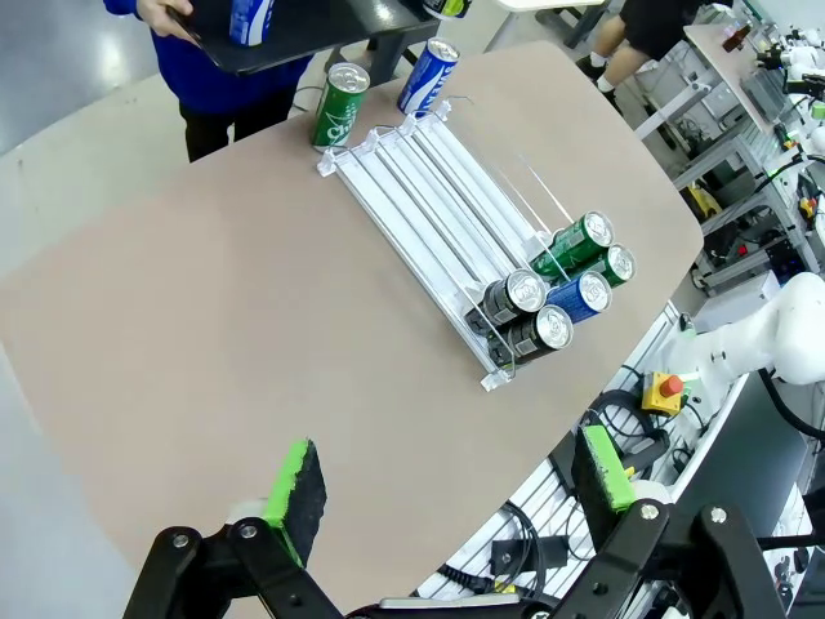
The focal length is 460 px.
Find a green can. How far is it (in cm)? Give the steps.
Position in the image: (574, 248)
Opposite edges: (561, 231), (587, 263)
Apparent size = sqrt((587 - 561)^2 + (263 - 231)^2) = 41 px
Physical size ≈ 5.6 cm
Depth = focal length * physical size / apparent size = 460 * 5.6 / 41 = 62.8 cm
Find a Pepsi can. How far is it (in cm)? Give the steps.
Position in the image: (585, 295)
Opposite edges: (571, 281), (590, 316)
Apparent size = sqrt((590 - 571)^2 + (316 - 281)^2) = 40 px
Physical size ≈ 4.8 cm
Depth = focal length * physical size / apparent size = 460 * 4.8 / 40 = 55.2 cm
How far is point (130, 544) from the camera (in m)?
0.398
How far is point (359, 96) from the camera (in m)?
0.512
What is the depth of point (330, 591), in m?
0.470
